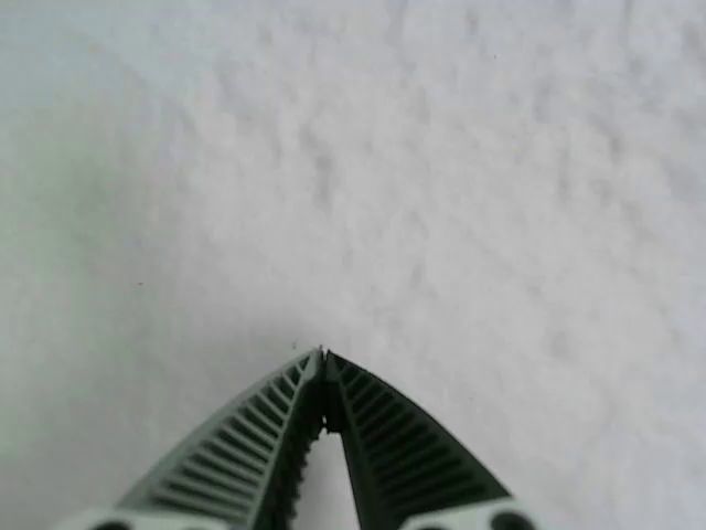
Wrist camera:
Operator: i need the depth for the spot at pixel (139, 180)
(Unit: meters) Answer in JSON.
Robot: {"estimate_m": 0.146}
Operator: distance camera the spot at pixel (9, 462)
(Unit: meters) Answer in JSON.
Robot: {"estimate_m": 0.137}
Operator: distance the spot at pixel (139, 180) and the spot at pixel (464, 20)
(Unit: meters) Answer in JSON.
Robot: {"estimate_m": 0.104}
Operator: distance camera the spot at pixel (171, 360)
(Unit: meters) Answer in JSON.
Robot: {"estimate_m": 0.136}
